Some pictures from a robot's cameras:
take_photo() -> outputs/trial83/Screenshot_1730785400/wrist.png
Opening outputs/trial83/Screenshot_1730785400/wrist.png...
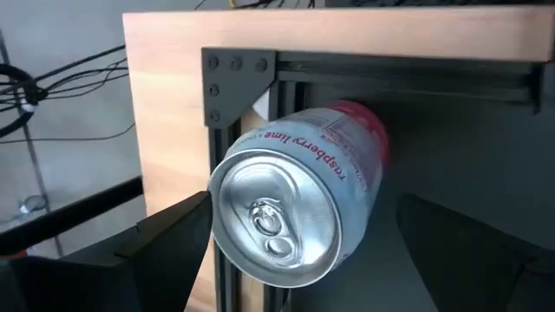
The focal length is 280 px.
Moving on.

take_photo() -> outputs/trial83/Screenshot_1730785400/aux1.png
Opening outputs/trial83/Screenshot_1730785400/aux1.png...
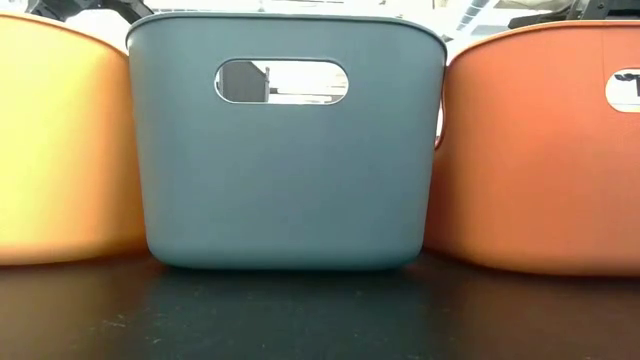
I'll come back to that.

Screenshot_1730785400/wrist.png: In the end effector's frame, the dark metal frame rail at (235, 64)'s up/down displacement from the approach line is 50 millimeters up.
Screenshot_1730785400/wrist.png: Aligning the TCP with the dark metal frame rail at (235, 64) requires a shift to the left.
